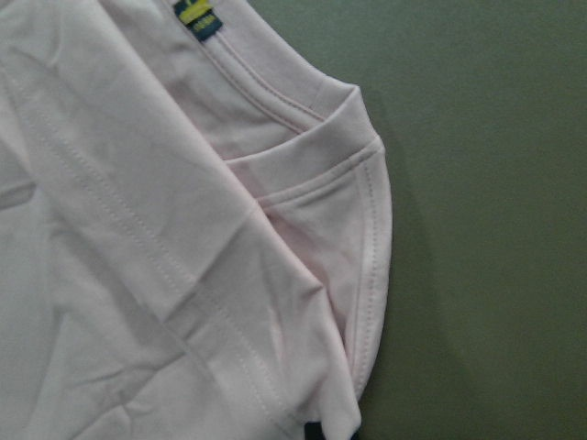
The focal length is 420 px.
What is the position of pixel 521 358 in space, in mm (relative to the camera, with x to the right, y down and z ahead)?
(86, 53, 160)

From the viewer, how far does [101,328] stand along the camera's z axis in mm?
166

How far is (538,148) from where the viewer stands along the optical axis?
15.5 cm

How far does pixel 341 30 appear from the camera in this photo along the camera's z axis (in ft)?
0.515

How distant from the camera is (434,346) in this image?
16.2 centimetres

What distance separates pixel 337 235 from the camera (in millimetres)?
161

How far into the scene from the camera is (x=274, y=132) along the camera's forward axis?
0.160 m

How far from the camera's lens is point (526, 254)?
0.517 feet

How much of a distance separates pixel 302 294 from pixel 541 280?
89mm

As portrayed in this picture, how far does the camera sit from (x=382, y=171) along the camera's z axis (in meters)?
0.158

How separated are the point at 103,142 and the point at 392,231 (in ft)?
0.377

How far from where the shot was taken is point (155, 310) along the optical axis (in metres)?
0.165

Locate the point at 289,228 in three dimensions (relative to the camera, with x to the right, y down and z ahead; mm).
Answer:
(-2, 4, 162)

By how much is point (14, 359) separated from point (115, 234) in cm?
6.7

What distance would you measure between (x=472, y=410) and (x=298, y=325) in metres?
0.075

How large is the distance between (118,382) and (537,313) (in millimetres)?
163

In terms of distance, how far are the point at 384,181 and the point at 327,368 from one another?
0.072m

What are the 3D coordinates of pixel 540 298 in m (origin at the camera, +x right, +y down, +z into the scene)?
(0.092, 0.030, 0.158)
